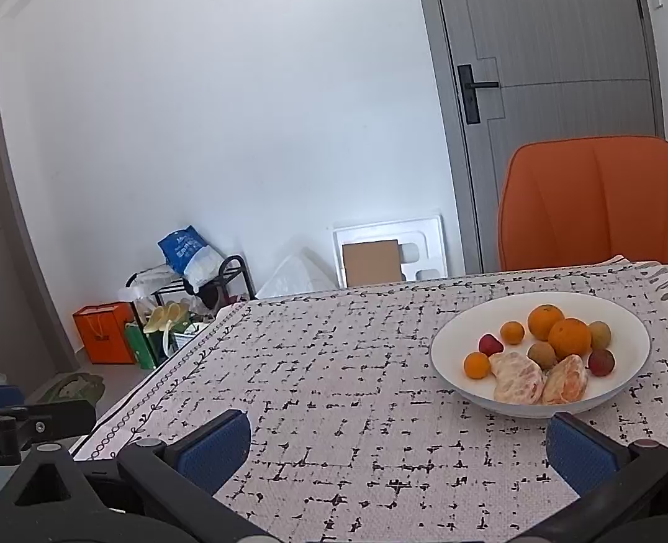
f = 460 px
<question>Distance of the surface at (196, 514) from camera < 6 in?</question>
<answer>yes</answer>
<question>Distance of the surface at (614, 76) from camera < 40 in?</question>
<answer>no</answer>
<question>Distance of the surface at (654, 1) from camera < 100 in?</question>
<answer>yes</answer>
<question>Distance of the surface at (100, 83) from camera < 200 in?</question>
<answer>yes</answer>
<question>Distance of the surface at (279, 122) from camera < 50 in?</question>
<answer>no</answer>
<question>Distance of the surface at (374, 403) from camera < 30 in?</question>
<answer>yes</answer>
